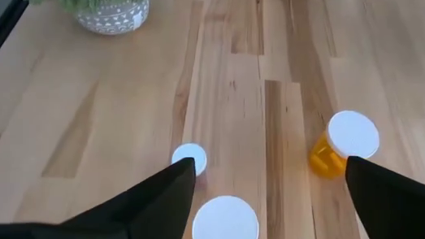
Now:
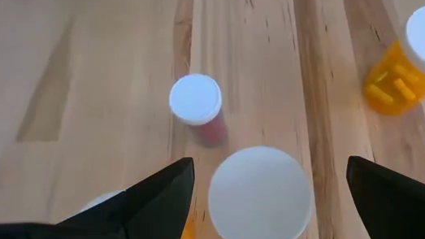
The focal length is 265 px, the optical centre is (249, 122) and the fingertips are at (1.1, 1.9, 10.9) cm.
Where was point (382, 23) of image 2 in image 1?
[326, 111]
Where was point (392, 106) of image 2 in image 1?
[327, 171]
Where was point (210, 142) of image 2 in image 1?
[196, 189]
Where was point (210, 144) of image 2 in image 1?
[196, 190]
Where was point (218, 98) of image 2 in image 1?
[204, 159]
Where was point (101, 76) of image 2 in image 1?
[115, 131]
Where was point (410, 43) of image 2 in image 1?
[332, 135]
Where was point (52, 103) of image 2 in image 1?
[73, 148]
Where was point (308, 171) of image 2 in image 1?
[263, 216]
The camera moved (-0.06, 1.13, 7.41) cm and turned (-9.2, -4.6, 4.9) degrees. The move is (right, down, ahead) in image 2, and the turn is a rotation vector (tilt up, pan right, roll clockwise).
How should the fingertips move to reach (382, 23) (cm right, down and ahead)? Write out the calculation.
Same point in image 1: (326, 111)
Lens distortion: small
With the camera's turn undone = (326, 111) rotated by (9.2, 4.6, -4.9) degrees = (349, 59)
Disparity in y = 59 - 23 = 36 px
Pixels from centre = 59 - 122 = -63 px
Depth = (focal length × move down - pixels from centre × move ahead) / disparity = (265 × 1.13 - (-63) × 7.41) / 36 = (299.45 - (-466.83)) / 36 = 766.28 / 36 = 21.3 cm
Right of the camera = (x - centre x) × depth / focal length = (382 - 249) × 21.3 / 265 = 10.7 cm
Down from the camera = (y - centre y) × depth / focal length = (23 - 122) × 21.3 / 265 = -8.0 cm
From the fingertips = (right, down, depth) - fingertips = (10.7, -8.0, 21.3) - (1.1, 1.9, 10.9) = (9.6, -9.9, 10.4) cm
Would closing now pinch that exact spot? no
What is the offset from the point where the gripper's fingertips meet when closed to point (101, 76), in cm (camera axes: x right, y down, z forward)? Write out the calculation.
Same point in image 1: (115, 131)
Lens distortion: small
With the camera's turn undone = (115, 131) rotated by (9.2, 4.6, -4.9) degrees = (140, 99)
Disparity in x = 140 - 101 = 39 px
Pixels from centre = 140 - 249 = -109 px
Depth = (focal length × move right - pixels from centre × move ahead) / disparity = (265 × (-0.06) - (-109) × 7.41) / 39 = (-15.9 - (-807.69)) / 39 = 791.79 / 39 = 20.3 cm
Right of the camera = (x - centre x) × depth / focal length = (101 - 249) × 20.3 / 265 = -11.3 cm
Down from the camera = (y - centre y) × depth / focal length = (76 - 122) × 20.3 / 265 = -3.5 cm
From the fingertips = (right, down, depth) - fingertips = (-11.3, -3.5, 20.3) - (1.1, 1.9, 10.9) = (-12.4, -5.4, 9.4) cm
Would closing now pinch that exact spot? no
